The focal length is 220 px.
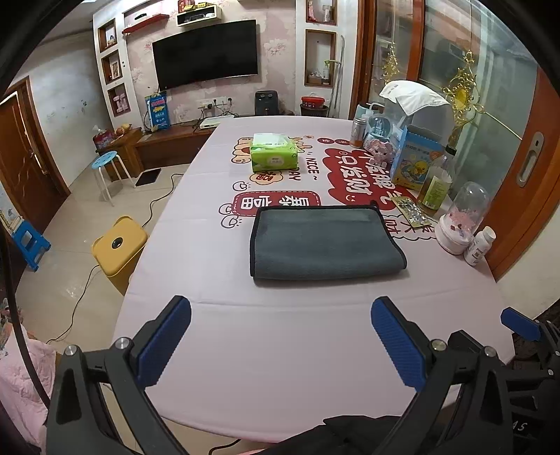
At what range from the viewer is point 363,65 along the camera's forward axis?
1.156m

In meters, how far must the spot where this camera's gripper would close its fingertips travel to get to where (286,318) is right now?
0.225

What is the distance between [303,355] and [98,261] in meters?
1.012

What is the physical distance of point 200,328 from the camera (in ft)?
1.041

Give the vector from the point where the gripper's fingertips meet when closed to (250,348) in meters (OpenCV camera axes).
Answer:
(-0.044, 0.137, 0.169)

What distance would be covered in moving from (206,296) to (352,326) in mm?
256

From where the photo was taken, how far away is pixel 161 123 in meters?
1.957

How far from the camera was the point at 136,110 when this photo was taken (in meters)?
1.801

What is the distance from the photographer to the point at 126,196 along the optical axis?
1799 millimetres

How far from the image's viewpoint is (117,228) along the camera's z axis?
2.909 feet

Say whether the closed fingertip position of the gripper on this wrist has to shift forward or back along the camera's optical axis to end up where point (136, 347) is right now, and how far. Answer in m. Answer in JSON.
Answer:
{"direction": "back", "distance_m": 0.067}

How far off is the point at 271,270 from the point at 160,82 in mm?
2504

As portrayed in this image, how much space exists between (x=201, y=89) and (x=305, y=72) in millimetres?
1109

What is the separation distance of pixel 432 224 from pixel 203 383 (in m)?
0.626

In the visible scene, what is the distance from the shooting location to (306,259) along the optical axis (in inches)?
15.27

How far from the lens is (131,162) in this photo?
188.1cm

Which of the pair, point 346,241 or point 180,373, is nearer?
point 180,373

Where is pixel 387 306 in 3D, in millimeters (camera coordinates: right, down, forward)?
(56, 36, 96)

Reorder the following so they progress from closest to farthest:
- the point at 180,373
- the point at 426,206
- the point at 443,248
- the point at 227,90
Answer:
the point at 180,373
the point at 443,248
the point at 426,206
the point at 227,90

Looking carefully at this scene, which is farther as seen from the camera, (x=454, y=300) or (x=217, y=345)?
(x=454, y=300)

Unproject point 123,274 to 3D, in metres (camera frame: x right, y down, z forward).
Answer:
(-0.690, 0.165, 0.765)

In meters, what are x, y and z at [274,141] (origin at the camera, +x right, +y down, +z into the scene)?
(-0.014, -0.283, 0.596)

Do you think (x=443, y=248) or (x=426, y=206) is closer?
(x=443, y=248)

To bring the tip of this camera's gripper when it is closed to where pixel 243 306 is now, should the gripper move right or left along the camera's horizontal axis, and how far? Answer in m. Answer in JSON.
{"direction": "left", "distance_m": 0.059}

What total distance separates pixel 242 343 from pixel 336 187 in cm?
45.0

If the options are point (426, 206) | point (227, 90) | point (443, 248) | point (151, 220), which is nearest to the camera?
point (443, 248)

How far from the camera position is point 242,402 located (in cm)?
24.1
